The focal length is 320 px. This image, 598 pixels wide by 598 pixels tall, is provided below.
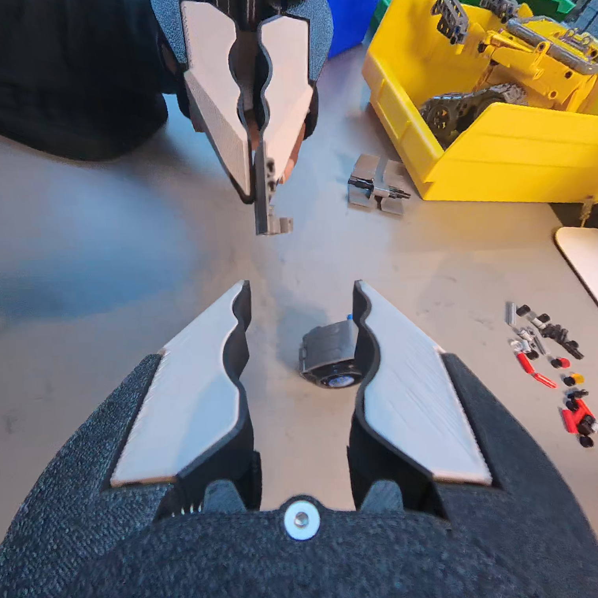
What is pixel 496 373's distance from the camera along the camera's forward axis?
234mm

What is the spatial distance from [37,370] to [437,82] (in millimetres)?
519

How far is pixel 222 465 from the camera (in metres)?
0.067

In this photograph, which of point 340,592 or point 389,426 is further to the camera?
point 389,426

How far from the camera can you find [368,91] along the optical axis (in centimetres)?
44.2

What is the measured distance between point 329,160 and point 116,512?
343 millimetres

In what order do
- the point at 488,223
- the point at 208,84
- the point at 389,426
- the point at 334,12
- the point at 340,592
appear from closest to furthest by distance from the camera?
the point at 340,592, the point at 389,426, the point at 208,84, the point at 488,223, the point at 334,12

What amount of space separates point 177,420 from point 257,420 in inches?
4.78

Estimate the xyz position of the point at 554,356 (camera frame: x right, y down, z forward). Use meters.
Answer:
(0.210, 0.048, 0.253)

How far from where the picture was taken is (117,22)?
245mm

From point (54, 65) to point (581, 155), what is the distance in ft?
1.543

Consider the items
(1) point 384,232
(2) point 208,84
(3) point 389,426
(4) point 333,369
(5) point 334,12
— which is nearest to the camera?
(3) point 389,426

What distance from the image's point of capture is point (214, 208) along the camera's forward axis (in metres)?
0.271

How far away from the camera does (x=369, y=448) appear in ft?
0.228

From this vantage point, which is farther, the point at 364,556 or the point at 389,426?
the point at 389,426

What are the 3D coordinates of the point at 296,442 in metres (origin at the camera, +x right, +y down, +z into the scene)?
(-0.001, 0.085, 0.182)

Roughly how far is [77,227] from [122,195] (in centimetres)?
4.4

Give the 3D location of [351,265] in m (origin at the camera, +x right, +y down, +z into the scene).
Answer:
(0.045, -0.027, 0.266)

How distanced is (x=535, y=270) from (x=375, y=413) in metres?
0.322

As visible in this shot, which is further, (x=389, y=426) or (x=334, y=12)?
(x=334, y=12)

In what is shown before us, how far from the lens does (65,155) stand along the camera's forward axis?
267 millimetres

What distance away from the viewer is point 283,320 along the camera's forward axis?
225mm

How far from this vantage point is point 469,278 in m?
0.284
